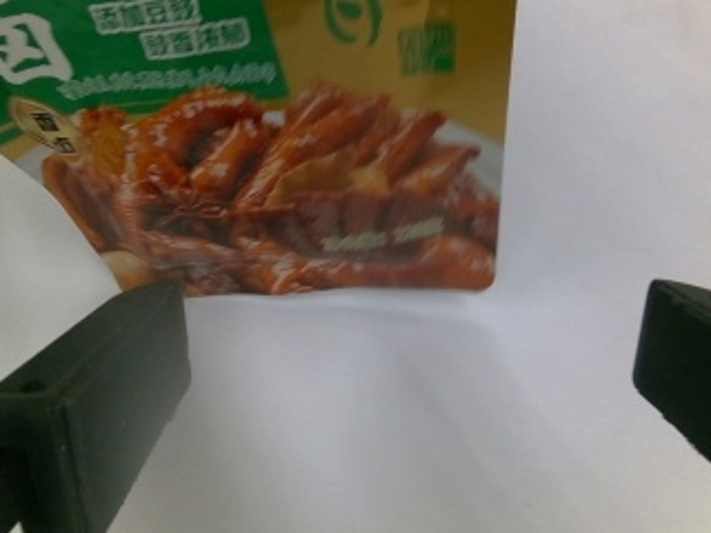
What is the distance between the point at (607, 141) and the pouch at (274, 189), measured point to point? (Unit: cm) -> 17.8
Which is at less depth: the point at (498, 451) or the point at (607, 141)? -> point at (498, 451)
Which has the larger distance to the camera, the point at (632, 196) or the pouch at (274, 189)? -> point at (632, 196)
